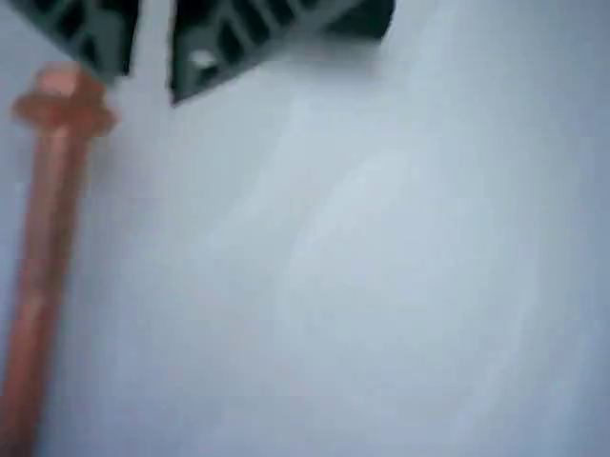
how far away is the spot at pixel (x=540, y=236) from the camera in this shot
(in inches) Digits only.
8.4
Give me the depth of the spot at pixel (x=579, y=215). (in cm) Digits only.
21.1
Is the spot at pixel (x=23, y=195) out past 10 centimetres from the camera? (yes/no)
Yes
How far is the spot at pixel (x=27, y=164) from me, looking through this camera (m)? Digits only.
0.219
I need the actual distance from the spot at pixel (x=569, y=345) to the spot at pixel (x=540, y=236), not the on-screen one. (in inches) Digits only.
2.5
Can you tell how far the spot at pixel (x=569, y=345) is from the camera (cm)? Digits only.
23.0
